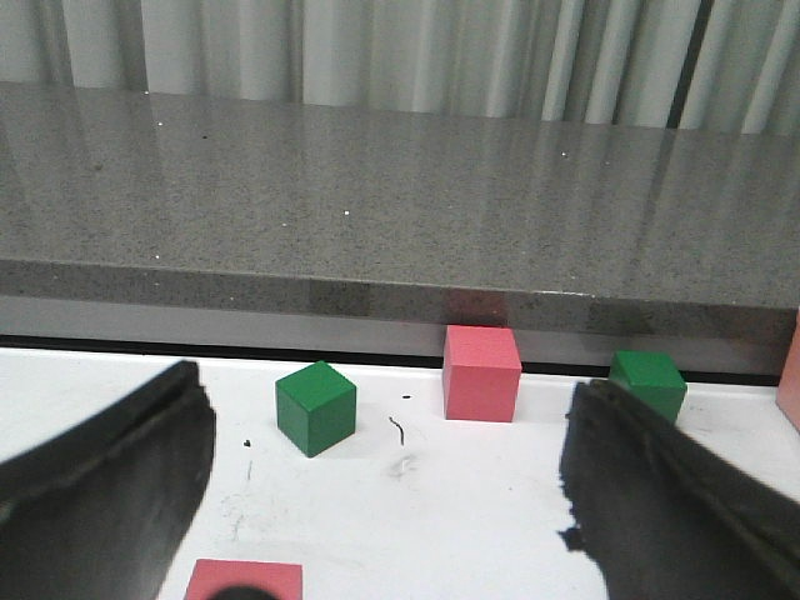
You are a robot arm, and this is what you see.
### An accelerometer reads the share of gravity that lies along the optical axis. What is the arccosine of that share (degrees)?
58

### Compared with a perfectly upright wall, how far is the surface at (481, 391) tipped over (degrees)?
1

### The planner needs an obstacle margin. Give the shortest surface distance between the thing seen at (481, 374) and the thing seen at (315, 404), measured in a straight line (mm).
81

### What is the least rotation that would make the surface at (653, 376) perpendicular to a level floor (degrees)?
88

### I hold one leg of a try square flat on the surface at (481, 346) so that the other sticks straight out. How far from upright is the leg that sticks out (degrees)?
1

